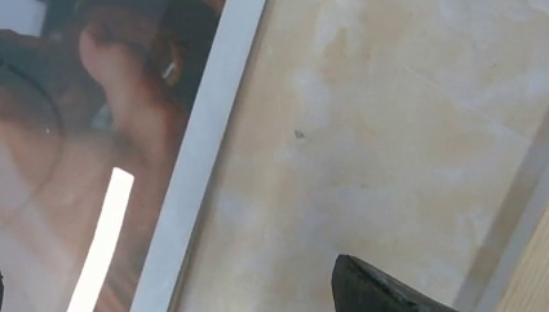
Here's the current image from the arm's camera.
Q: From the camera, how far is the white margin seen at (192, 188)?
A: About 23.5 centimeters.
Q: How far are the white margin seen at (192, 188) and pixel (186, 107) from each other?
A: Around 3.5 centimeters.
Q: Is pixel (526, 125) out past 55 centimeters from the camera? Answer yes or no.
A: no
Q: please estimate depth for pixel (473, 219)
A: The depth is 22.5 centimeters.
